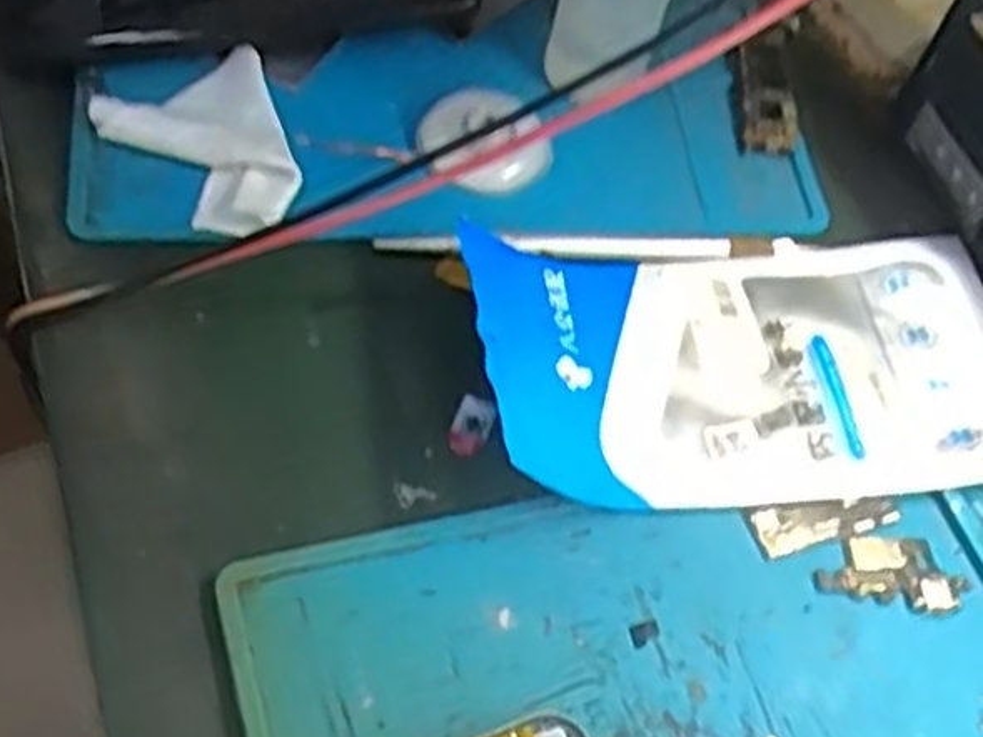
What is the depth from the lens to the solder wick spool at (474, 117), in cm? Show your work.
Edge pixels: (439, 99), (532, 182)
Real size parallel to the image plane ~ 4.2 cm
Size in pixels = sqrt((532 - 439)**2 + (182 - 99)**2) = 125 px
Focal length ~ 1200 px
Distance = focal length * real size / size in pixels = 1200 * 4.2 / 125 = 40.3 cm
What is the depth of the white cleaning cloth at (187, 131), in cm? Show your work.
Edge pixels: (188, 85), (242, 238)
Real size parallel to the image plane ~ 5.2 cm
Size in pixels = sqrt((242 - 188)**2 + (238 - 85)**2) = 162 px
Distance = focal length * real size / size in pixels = 1200 * 5.2 / 162 = 38.5 cm
